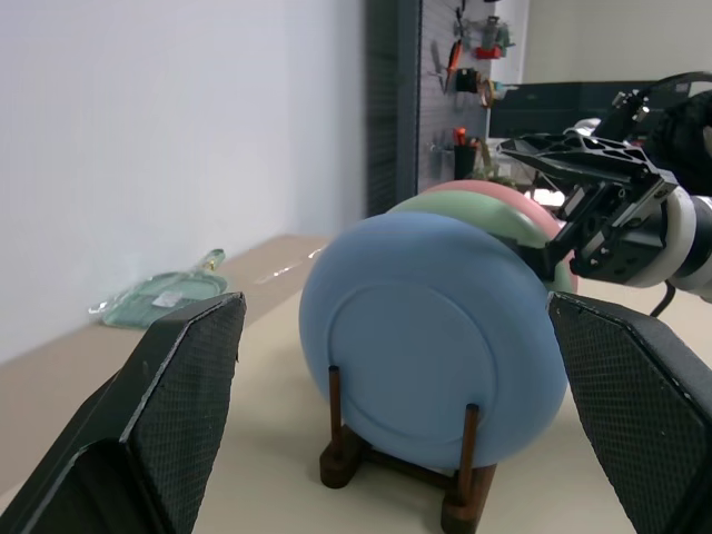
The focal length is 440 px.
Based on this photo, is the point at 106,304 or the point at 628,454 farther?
the point at 106,304

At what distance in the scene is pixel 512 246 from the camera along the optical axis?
286 mm

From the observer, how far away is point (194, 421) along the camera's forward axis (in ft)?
0.24

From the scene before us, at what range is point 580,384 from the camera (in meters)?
0.09

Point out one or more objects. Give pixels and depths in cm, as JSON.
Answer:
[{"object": "blue plate", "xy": [428, 334], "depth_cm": 26.0}]

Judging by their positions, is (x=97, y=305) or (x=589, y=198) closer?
(x=589, y=198)

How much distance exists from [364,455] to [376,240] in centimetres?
17.7

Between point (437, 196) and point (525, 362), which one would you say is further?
point (437, 196)

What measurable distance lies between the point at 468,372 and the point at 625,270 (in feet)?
0.36

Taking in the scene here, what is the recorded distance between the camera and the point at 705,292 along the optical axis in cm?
27.6

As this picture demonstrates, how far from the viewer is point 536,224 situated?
0.944ft

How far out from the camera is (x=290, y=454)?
13.62 inches

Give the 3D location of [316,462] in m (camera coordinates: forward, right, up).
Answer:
(0.339, -0.030, -0.150)

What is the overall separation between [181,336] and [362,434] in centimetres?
28.0

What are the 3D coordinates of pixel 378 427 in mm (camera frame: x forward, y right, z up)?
(311, 17, -113)

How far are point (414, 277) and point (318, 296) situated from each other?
7.3 cm

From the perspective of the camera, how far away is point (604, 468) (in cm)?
7.9

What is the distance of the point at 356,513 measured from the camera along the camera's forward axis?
296mm
